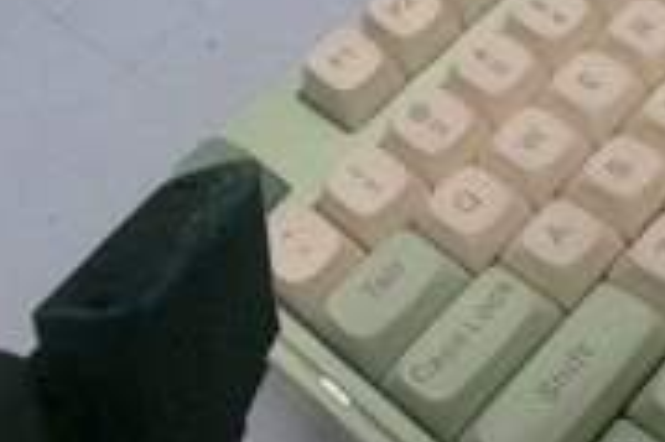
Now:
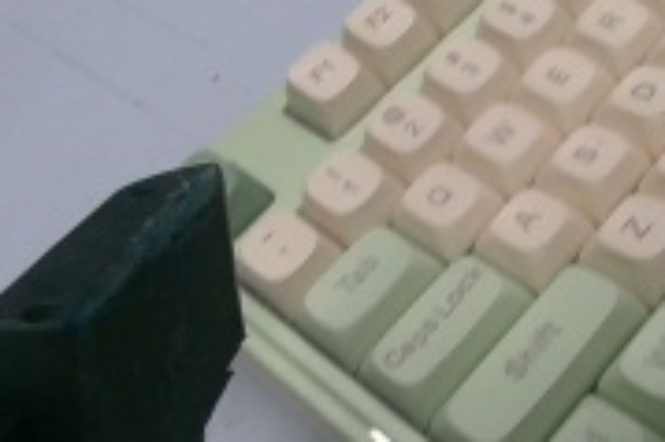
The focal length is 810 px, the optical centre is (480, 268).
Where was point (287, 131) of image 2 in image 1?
[303, 120]
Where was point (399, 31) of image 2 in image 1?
[424, 21]
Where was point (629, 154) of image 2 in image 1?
[664, 170]
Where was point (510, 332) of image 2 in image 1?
[542, 351]
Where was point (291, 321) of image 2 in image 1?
[311, 325]
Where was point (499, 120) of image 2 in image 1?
[529, 125]
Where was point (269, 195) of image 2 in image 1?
[284, 187]
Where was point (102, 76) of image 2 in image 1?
[87, 34]
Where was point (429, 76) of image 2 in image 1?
[455, 72]
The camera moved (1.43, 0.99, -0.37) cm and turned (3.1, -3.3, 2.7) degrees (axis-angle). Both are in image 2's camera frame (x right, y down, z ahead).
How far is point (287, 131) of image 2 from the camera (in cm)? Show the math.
Match in image 1: (303, 120)
Lens distortion: small
Corrected for the turn = (303, 120) rotated by (-3.1, 3.3, -2.7) degrees = (347, 173)
Disparity in x = 347 - 287 = 60 px
Pixels from centre = 347 - 480 = -133 px
Depth = (focal length * move right - pixels from centre * move ahead) / disparity = (810 * 1.43 - (-133) * (-0.37)) / 60 = (1158.3 - 49.21) / 60 = 1109.09 / 60 = 18.5 cm
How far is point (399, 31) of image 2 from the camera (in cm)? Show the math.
Match in image 1: (424, 21)
Lens distortion: small
Corrected for the turn = (424, 21) rotated by (-3.1, 3.3, -2.7) degrees = (461, 71)
Disparity in x = 461 - 399 = 62 px
Pixels from centre = 461 - 480 = -19 px
Depth = (focal length * move right - pixels from centre * move ahead) / disparity = (810 * 1.43 - (-19) * (-0.37)) / 62 = (1158.3 - 7.03) / 62 = 1151.27 / 62 = 18.6 cm
